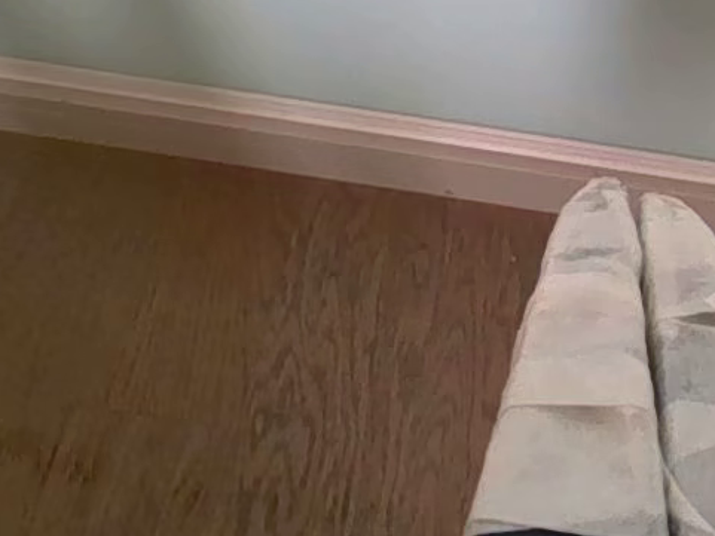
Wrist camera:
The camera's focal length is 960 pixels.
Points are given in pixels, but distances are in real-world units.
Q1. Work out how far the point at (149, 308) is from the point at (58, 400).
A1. 92 mm

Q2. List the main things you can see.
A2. Wood-grain floor, baseboard, pale wall, my wrapped gripper fingers

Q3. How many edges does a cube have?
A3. A cube has twelve edges.

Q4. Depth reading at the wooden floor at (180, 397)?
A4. 743 mm

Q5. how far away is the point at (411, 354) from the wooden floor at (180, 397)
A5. 172 mm

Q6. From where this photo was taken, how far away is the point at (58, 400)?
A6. 752 mm

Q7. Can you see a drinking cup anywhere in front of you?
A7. No, there is no drinking cup in view.

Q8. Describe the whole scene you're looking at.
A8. I'm looking down at a brown wood-grain floor that meets a pale wall along a light-coloured baseboard. My two gripper fingers, wrapped in whitish tape or cloth, reach in from the lower right. The floor in view is otherwise clear.

